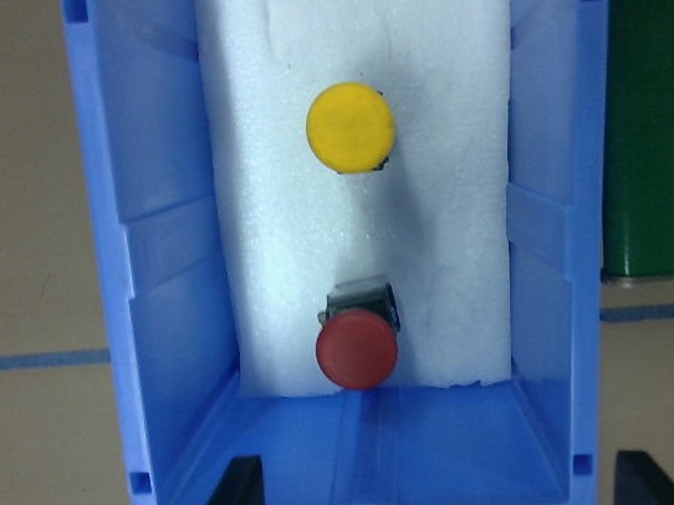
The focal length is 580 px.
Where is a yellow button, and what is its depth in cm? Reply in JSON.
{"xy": [350, 128], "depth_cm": 24.4}
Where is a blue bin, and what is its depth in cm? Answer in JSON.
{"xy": [113, 273], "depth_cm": 23.8}
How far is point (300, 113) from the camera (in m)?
0.317
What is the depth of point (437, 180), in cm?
32.6
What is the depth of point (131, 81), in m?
0.242
